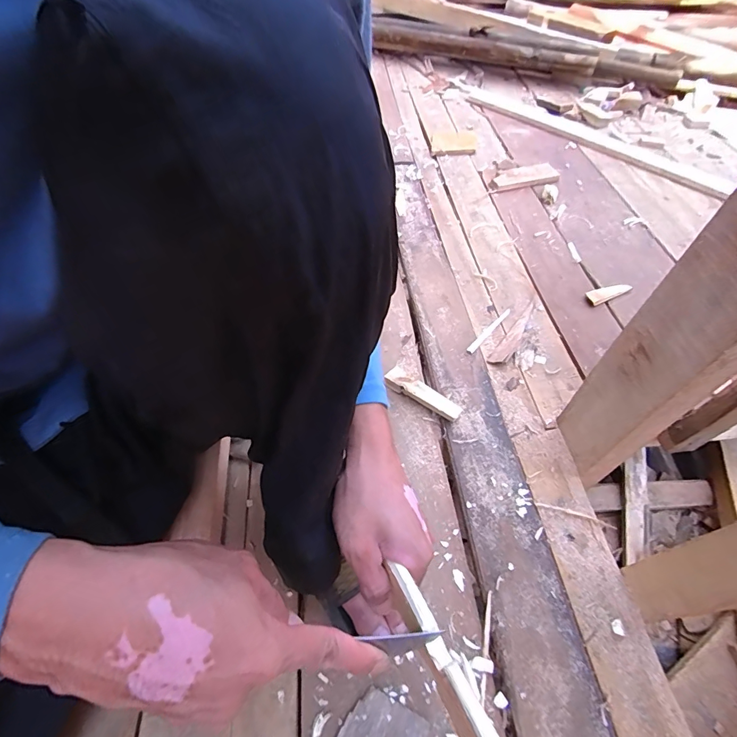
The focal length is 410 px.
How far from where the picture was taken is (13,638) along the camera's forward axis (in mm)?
166

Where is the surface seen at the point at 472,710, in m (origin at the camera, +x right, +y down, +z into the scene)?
(0.057, 0.189, 0.226)

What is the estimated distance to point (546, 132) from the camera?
121.9 cm

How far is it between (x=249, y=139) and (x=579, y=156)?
1293mm

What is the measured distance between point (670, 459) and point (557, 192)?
67.2 centimetres

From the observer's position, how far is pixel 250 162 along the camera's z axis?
0.12 metres

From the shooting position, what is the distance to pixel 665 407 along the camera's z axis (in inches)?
15.90

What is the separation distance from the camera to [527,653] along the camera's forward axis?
16.60 inches

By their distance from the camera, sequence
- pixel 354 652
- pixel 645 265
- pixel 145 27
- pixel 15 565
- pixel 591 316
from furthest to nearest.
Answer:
pixel 645 265 > pixel 591 316 > pixel 354 652 > pixel 15 565 > pixel 145 27

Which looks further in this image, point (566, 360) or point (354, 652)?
point (566, 360)

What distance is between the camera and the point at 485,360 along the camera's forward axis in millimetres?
662

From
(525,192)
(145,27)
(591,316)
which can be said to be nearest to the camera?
(145,27)

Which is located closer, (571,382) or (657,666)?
(657,666)

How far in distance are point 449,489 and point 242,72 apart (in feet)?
1.65

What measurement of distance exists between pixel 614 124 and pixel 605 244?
26.54 inches

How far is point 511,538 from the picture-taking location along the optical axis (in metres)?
0.49

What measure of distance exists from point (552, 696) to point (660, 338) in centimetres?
36.2

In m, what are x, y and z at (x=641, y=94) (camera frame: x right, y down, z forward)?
(0.886, -0.888, 1.332)

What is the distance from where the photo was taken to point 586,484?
561mm

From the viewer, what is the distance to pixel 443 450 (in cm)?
56.9

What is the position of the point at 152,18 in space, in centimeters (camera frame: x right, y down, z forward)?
(-5.4, -8.8, 10.3)

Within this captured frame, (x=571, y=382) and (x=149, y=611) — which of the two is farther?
(x=571, y=382)

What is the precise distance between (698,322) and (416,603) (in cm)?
32.4
